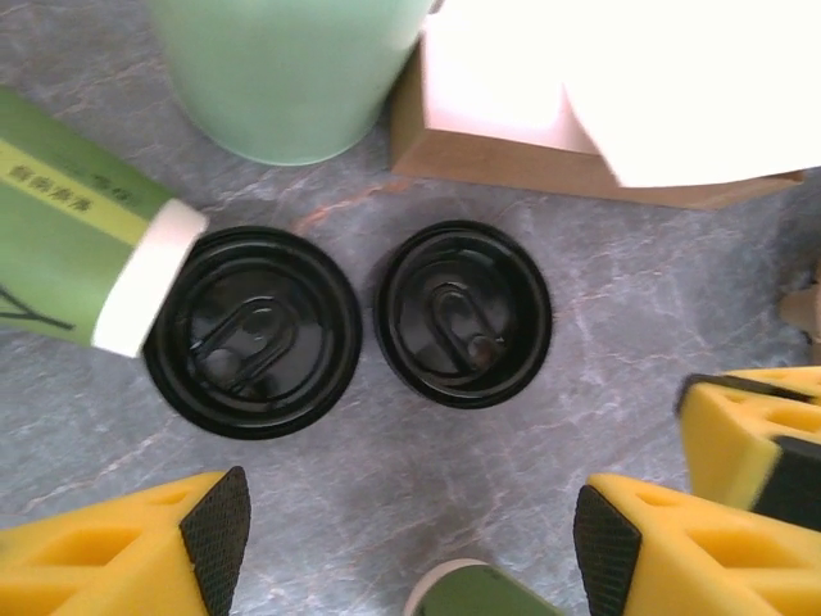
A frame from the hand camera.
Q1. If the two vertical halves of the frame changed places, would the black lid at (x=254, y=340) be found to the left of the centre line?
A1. no

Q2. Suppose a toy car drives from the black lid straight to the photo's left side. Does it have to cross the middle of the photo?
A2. no

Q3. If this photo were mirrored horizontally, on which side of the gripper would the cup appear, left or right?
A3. right

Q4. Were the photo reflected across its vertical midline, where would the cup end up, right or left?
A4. right

